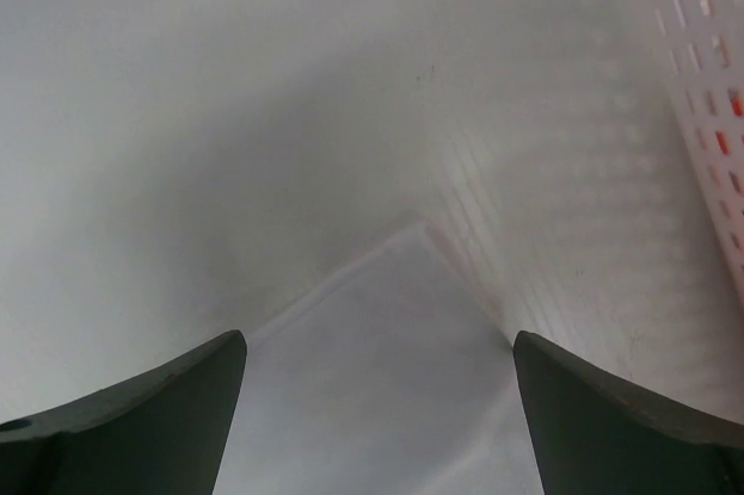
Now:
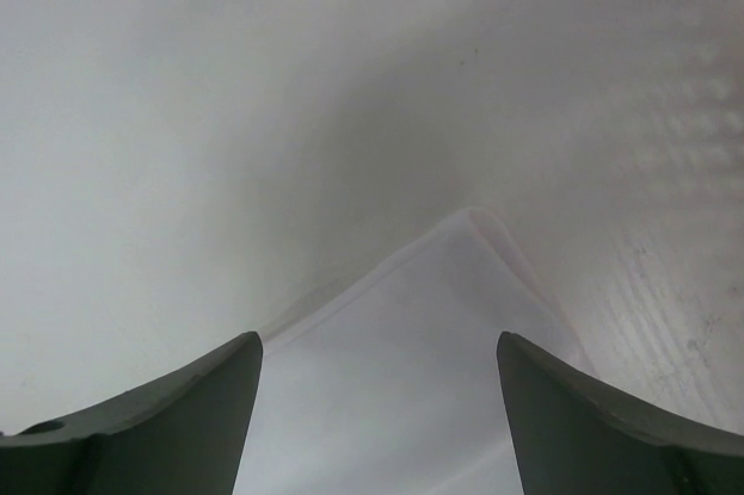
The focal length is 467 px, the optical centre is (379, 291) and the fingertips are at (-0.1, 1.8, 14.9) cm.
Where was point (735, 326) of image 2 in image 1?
[654, 343]
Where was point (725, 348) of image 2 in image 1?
[647, 363]
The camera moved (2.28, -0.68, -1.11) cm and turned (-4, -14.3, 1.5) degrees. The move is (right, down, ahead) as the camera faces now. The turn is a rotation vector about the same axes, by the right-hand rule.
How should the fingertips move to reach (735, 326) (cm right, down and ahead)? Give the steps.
Match in image 1: (654, 343)
Lens distortion: small
Corrected for the turn = (654, 343) rotated by (4, 14.3, -1.5) degrees = (842, 307)
Disparity in x = 842 - 735 = 107 px
Pixels from centre = 842 - 379 = 463 px
Depth = (focal length * move right - pixels from centre * move ahead) / disparity = (467 * 2.28 - 463 * (-1.11)) / 107 = (1064.76 - (-513.93)) / 107 = 1578.69 / 107 = 14.8 cm
Right of the camera = (x - centre x) * depth / focal length = (735 - 379) * 14.8 / 467 = 11.3 cm
Down from the camera = (y - centre y) * depth / focal length = (326 - 291) * 14.8 / 467 = 1.1 cm
From the fingertips = (right, down, depth) - fingertips = (11.3, 1.1, 14.8) - (-0.1, 1.8, 14.9) = (11.4, -0.7, -0.1) cm
Between the fingers? no
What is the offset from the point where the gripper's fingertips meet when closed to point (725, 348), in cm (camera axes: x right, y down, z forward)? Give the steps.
Match in image 1: (647, 363)
Lens distortion: small
Corrected for the turn = (647, 363) rotated by (4, 14.3, -1.5) degrees = (831, 331)
Disparity in x = 831 - 725 = 106 px
Pixels from centre = 831 - 379 = 452 px
Depth = (focal length * move right - pixels from centre * move ahead) / disparity = (467 * 2.28 - 452 * (-1.11)) / 106 = (1064.76 - (-501.72)) / 106 = 1566.48 / 106 = 14.8 cm
Right of the camera = (x - centre x) * depth / focal length = (725 - 379) * 14.8 / 467 = 11.0 cm
Down from the camera = (y - centre y) * depth / focal length = (348 - 291) * 14.8 / 467 = 1.8 cm
From the fingertips = (right, down, depth) - fingertips = (11.0, 1.8, 14.8) - (-0.1, 1.8, 14.9) = (11.1, 0.0, -0.1) cm
Between the fingers? no
